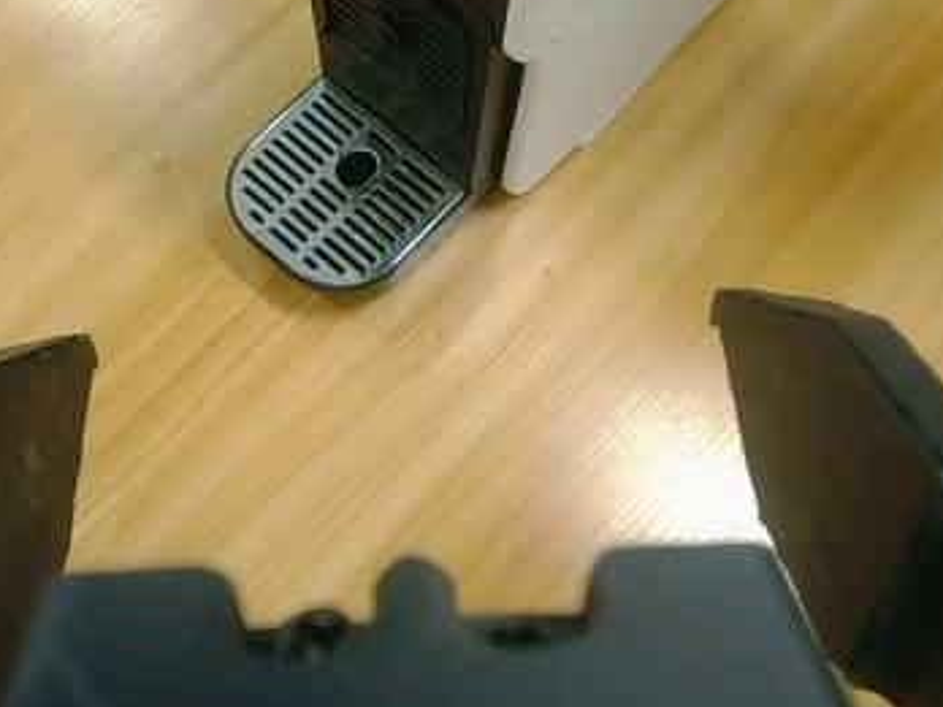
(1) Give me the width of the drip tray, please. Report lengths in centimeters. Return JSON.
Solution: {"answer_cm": 8.2}
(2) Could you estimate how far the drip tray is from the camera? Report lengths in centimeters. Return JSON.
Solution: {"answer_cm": 33.2}
